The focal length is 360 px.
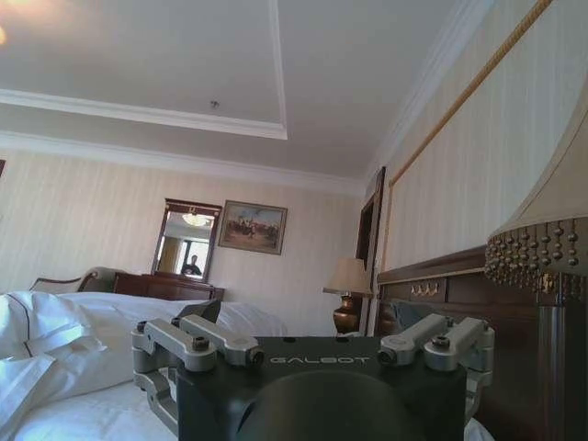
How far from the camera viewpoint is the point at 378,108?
2888mm

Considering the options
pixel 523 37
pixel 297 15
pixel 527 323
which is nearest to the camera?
pixel 527 323

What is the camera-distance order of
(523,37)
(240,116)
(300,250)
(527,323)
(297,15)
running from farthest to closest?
1. (300,250)
2. (240,116)
3. (297,15)
4. (523,37)
5. (527,323)

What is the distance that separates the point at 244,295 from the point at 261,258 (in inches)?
19.17

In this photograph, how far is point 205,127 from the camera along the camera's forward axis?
3744 millimetres

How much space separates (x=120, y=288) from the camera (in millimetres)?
3952

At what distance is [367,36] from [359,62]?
24.2 centimetres

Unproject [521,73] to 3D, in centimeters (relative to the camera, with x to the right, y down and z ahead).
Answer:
(77.5, -49.8, 119.3)

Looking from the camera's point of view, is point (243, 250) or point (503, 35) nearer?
point (503, 35)

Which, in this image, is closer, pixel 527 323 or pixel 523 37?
pixel 527 323

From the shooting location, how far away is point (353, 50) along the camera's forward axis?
7.433 ft

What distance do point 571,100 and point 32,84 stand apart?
436.9cm

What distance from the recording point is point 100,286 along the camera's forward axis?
3895 millimetres

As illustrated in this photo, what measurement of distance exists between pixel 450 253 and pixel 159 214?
3.856 m

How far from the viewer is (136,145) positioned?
459.1cm

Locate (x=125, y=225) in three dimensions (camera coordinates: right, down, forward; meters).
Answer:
(-2.101, 0.037, 4.580)

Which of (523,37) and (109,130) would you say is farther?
(109,130)

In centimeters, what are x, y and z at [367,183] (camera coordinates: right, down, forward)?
(95.2, -48.7, 445.2)

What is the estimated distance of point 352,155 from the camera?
12.752 ft

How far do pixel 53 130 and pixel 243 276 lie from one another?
9.816 ft

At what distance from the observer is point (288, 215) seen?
14.936 ft

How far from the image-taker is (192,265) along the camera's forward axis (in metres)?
4.425

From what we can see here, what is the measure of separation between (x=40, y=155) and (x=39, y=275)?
1603mm
